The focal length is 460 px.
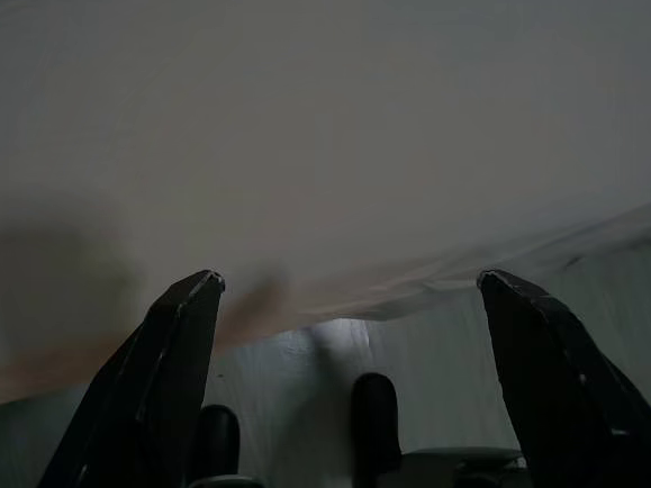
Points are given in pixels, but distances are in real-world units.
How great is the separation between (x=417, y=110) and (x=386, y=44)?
3.9 cm

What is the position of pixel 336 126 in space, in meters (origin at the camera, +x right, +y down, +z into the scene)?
(0.005, -0.057, 0.221)

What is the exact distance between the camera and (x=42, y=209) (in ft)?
0.641

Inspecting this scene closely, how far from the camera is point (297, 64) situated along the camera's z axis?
8.78 inches

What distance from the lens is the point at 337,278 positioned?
215 millimetres

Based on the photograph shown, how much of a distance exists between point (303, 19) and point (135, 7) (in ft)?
0.266

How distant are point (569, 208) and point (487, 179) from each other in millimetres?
50

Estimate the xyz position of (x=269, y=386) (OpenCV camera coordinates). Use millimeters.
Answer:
(-77, 195, 627)

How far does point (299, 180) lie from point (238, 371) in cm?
46.7

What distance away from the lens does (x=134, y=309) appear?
19.7 cm

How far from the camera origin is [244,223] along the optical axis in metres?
0.207

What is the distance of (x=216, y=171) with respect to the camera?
0.209 m

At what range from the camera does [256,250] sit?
20.6 cm

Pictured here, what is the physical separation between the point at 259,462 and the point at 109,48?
555mm

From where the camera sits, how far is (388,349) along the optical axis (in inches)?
26.59

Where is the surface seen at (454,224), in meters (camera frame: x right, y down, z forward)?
(0.064, -0.010, 0.226)

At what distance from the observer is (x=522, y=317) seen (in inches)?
3.53

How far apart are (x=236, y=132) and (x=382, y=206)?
3.04 inches
